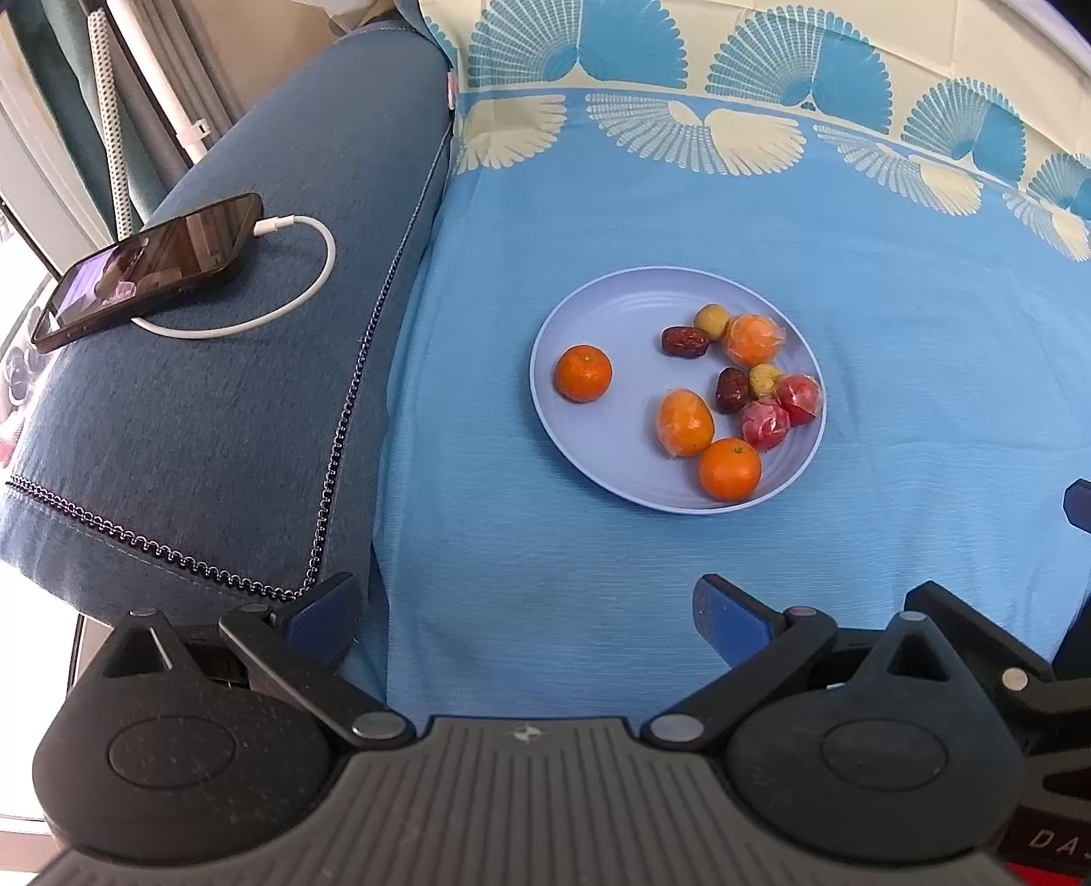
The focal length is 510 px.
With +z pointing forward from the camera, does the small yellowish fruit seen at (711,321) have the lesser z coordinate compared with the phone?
No
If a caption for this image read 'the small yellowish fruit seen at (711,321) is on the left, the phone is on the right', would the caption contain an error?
Yes
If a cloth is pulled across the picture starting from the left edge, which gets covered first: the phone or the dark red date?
The phone
